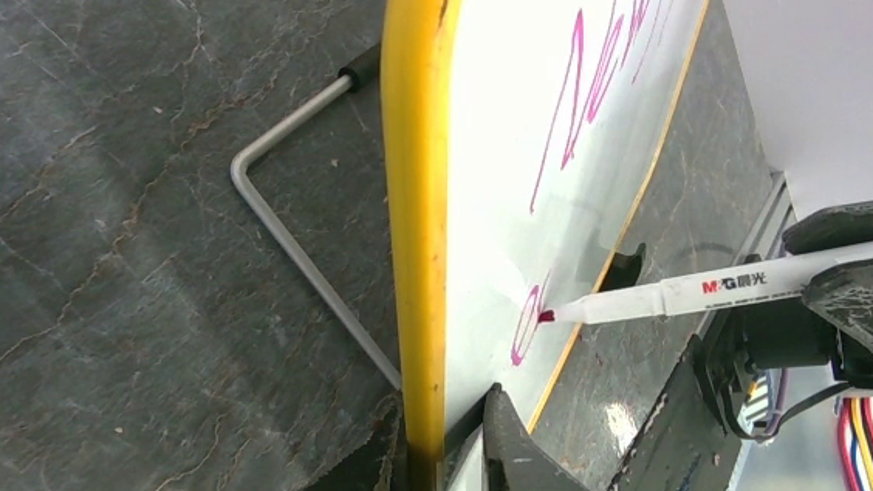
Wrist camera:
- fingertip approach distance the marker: 5.6 cm
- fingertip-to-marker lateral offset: right: 10.7 cm
